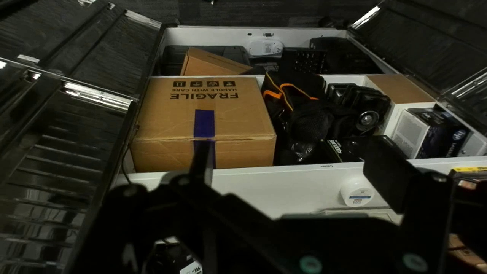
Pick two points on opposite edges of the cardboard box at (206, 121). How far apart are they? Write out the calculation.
Physical span ≈ 29.4 cm
Opposite edges: (139, 125), (269, 119)
Apparent span = √((269 − 139)² + (125 − 119)²) = 130 px
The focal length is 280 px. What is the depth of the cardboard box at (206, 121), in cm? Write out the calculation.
Distance from the camera = focal length × physical span ÷ apparent span = 280 × 29.4 ÷ 130 = 63.3 cm
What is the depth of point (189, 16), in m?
1.249
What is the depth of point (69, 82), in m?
0.573
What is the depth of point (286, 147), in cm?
70.7
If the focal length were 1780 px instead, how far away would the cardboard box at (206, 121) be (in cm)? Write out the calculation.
Distance from the camera = focal length × physical span ÷ apparent span = 1780 × 29.4 ÷ 130 = 402.6 cm
